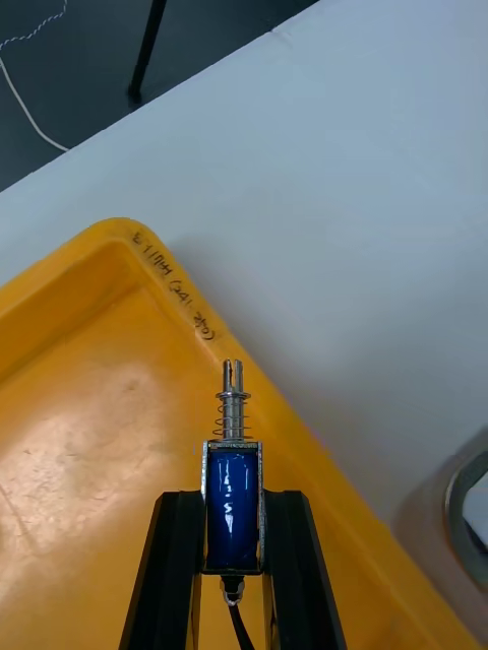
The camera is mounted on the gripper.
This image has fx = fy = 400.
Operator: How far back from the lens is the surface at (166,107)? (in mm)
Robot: 324
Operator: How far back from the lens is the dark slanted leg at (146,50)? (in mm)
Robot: 1040
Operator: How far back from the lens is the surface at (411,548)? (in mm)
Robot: 248
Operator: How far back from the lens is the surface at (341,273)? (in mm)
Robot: 292
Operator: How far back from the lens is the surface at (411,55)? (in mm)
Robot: 340
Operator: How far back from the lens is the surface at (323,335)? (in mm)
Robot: 280
